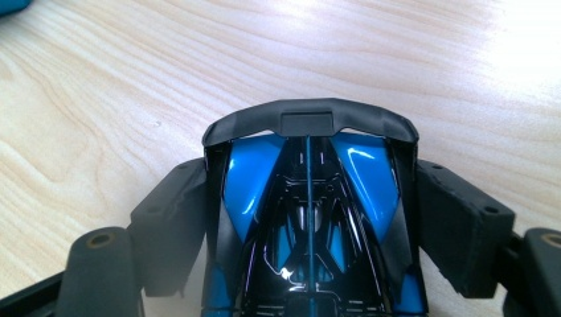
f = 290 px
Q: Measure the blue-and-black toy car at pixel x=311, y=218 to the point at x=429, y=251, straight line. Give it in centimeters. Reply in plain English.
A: A straight line from the blue-and-black toy car at pixel x=311, y=218 to the point at x=429, y=251 would be 3.5 cm long.
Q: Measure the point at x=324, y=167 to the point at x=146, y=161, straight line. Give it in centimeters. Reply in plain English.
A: A straight line from the point at x=324, y=167 to the point at x=146, y=161 would be 9.4 cm long.
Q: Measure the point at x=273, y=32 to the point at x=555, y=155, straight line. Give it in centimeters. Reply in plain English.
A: A straight line from the point at x=273, y=32 to the point at x=555, y=155 would be 14.3 cm long.
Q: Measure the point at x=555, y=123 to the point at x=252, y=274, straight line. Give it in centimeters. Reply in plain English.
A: A straight line from the point at x=555, y=123 to the point at x=252, y=274 would be 14.1 cm long.
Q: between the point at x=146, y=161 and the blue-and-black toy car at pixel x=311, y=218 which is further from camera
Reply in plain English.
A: When the point at x=146, y=161 and the blue-and-black toy car at pixel x=311, y=218 are compared by camera distance, the farther is the point at x=146, y=161.
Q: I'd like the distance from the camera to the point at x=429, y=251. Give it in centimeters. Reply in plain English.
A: The point at x=429, y=251 appears at a camera distance of 7.9 cm.
